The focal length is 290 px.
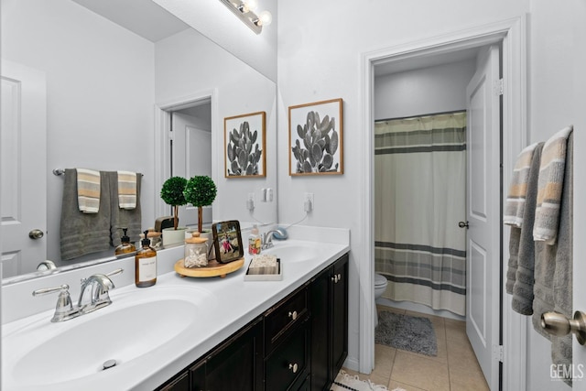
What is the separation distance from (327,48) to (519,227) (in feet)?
4.97

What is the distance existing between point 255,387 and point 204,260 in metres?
0.52

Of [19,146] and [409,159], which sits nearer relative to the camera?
[19,146]

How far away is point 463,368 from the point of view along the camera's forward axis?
1.90 meters

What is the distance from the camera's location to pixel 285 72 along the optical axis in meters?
2.11

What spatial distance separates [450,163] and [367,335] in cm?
165

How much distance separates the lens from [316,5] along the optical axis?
198 centimetres

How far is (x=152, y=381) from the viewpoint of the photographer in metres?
0.65

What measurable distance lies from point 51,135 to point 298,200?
1.41 meters

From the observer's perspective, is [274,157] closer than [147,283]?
No

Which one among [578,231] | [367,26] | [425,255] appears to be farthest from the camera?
[425,255]

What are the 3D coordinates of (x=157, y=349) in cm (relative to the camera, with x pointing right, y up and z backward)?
(-34, -38, -72)

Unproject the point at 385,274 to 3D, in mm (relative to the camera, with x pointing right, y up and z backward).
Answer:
(914, -782, -2891)

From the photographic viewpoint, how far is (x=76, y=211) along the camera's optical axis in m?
1.04

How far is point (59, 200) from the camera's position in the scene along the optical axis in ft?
3.27

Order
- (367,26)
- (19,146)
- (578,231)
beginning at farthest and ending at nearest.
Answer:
(367,26)
(19,146)
(578,231)

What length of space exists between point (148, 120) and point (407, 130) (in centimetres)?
228

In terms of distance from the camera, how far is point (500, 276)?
162 cm

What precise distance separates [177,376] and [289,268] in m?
0.74

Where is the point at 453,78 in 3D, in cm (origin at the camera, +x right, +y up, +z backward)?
(141, 103, -256)

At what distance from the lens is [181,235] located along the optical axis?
4.56ft

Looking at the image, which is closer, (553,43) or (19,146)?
(19,146)

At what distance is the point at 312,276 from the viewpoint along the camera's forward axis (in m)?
1.39
